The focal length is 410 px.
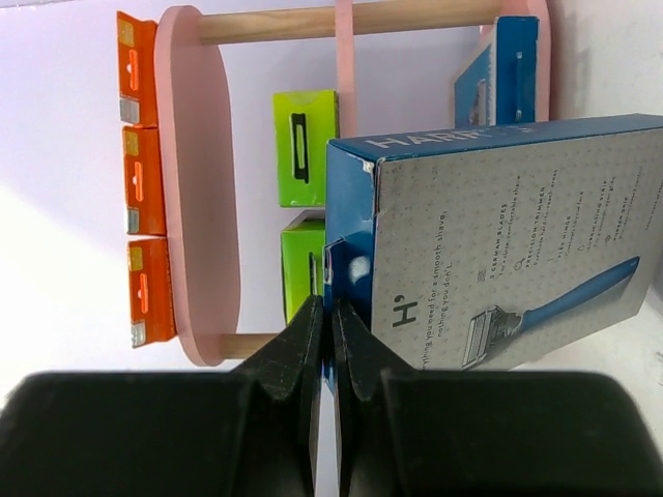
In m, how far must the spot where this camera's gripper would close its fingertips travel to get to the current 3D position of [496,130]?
0.092

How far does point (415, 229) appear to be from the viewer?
0.127 metres

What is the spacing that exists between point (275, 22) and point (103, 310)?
58.2cm

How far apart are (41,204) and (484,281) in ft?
2.591

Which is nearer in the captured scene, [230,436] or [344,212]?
[230,436]

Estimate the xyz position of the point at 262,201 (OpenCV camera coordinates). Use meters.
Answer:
(-0.110, -0.076, 0.675)

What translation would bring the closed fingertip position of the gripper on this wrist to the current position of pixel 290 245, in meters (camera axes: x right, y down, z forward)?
(-0.032, -0.020, 0.215)

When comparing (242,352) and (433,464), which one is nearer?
(433,464)

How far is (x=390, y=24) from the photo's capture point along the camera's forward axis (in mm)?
413

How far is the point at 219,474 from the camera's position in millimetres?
33

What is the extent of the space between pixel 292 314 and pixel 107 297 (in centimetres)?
50.4

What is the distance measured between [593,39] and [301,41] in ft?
1.441

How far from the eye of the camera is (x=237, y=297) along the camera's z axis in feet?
1.807

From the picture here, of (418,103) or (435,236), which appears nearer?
(435,236)

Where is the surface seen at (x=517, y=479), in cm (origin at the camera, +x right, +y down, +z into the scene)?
(1.3, 1.6, 2.8)

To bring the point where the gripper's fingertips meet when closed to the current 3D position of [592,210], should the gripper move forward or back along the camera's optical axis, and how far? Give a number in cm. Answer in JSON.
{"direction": "forward", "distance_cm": 1.9}

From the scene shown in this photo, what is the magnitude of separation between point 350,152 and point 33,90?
77.1cm

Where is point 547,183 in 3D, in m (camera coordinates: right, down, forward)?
(0.080, -0.023, 0.148)

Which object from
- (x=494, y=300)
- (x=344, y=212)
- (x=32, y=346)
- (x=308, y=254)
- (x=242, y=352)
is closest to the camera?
(x=344, y=212)

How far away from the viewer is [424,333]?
0.479ft

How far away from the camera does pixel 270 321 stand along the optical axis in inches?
27.95

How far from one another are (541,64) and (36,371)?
934mm

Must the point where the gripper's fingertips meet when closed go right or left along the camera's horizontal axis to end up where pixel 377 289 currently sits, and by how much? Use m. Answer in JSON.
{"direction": "right", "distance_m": 0.018}

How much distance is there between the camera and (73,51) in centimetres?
64.9

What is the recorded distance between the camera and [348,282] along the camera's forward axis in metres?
0.135

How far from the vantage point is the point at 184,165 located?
39.3cm

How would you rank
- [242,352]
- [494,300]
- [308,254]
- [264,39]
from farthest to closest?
[242,352] > [264,39] > [308,254] > [494,300]
